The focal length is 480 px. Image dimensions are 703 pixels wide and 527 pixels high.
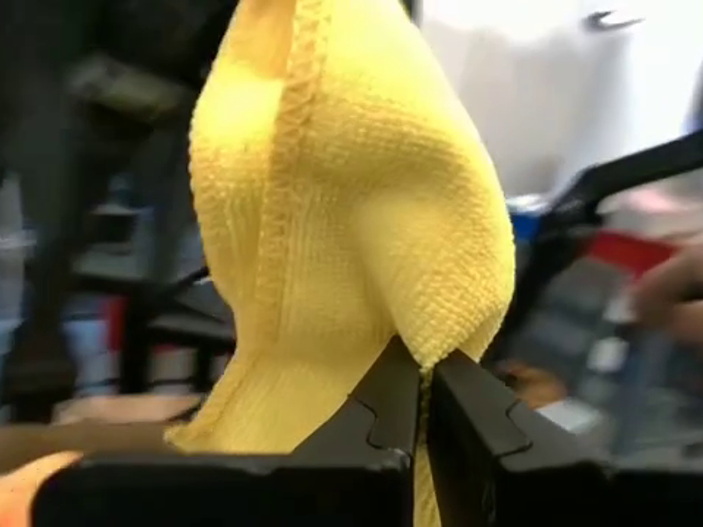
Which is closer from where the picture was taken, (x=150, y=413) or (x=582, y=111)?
(x=150, y=413)

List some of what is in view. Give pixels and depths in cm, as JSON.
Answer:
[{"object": "yellow microfiber towel", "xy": [336, 189], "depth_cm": 10.6}]

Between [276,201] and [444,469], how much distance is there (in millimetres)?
67

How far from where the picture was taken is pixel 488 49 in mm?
3023

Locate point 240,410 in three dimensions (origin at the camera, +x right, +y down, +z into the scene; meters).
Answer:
(-0.030, 0.040, 0.129)

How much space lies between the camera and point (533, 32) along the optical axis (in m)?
3.02

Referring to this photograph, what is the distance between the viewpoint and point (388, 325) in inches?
4.31

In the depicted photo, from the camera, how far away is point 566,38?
304.4 cm

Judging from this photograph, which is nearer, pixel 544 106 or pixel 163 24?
pixel 163 24

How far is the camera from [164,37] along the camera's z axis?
0.637ft

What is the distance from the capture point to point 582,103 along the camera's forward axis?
3.19 metres

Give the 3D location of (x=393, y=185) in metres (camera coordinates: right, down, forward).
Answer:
(0.009, -0.016, 0.100)

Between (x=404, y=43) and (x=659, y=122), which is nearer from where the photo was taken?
(x=404, y=43)

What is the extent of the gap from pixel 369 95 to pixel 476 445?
0.07 meters

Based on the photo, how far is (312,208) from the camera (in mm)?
109

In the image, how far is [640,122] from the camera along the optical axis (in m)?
3.12

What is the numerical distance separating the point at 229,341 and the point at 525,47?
298.7 centimetres

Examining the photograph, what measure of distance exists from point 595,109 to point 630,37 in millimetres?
480
